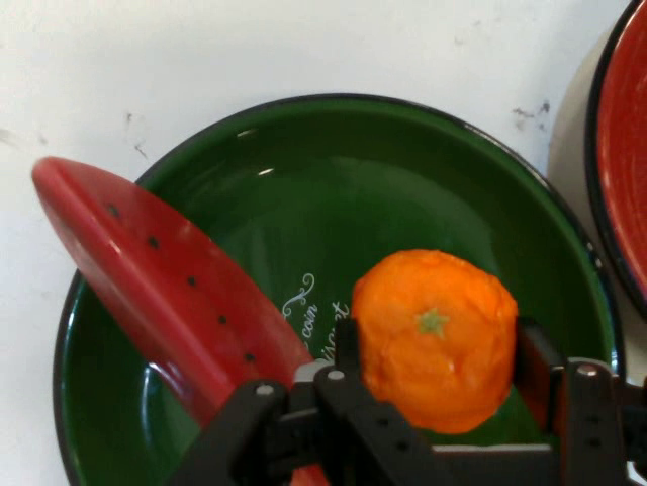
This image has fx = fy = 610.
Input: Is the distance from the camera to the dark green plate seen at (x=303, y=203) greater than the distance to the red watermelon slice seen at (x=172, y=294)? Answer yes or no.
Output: Yes
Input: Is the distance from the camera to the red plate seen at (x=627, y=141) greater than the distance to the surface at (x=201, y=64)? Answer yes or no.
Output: No
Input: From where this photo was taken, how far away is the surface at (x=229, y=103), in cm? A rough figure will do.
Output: 31cm
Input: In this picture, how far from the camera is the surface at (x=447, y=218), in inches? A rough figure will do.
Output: 11in
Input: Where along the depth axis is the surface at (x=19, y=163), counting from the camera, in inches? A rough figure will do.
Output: 12in
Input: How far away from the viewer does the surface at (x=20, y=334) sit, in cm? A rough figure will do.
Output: 29cm
